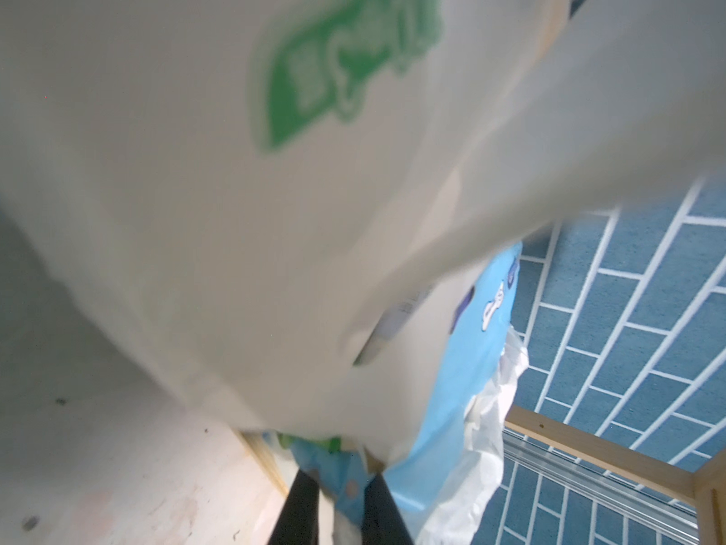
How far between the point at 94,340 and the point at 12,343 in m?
0.015

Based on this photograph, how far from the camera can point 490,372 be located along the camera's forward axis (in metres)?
0.144

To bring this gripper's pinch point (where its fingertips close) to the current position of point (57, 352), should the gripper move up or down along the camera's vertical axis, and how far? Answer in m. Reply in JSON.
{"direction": "up", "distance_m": 0.038}

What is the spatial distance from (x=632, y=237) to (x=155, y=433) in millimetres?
386

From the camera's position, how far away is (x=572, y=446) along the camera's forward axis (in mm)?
261

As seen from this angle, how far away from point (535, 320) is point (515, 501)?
344mm

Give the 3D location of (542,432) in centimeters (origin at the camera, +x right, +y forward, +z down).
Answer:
(15.3, 27.0, 13.0)

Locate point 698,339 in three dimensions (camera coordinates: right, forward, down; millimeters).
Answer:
(335, 334, 64)

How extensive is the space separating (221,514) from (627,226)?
0.374 m

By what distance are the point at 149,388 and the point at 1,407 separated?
3.2 centimetres

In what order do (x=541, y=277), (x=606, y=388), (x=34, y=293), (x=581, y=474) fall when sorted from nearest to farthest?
1. (x=34, y=293)
2. (x=541, y=277)
3. (x=606, y=388)
4. (x=581, y=474)

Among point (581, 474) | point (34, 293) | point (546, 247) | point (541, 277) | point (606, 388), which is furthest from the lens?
point (581, 474)

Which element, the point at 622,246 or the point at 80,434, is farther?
the point at 622,246

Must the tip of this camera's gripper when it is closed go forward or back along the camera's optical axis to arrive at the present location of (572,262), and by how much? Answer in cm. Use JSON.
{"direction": "forward", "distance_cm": 25.7}

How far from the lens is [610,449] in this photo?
0.259 metres

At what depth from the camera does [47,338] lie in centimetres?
6.5

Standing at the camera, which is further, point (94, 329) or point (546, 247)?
point (546, 247)

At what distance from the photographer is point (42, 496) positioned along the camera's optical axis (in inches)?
2.66

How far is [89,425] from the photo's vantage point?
0.244ft

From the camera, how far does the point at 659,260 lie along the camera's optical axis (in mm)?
306

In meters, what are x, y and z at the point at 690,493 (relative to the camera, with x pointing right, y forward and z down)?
(0.234, 0.230, 0.148)

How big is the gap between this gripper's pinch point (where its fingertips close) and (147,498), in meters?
0.066

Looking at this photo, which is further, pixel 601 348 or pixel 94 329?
pixel 601 348

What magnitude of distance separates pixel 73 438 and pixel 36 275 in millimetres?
42

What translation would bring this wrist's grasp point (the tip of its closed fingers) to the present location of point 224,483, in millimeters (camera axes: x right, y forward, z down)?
(-51, 29, 28)

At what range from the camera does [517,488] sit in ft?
1.821

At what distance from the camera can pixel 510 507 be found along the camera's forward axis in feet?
1.761
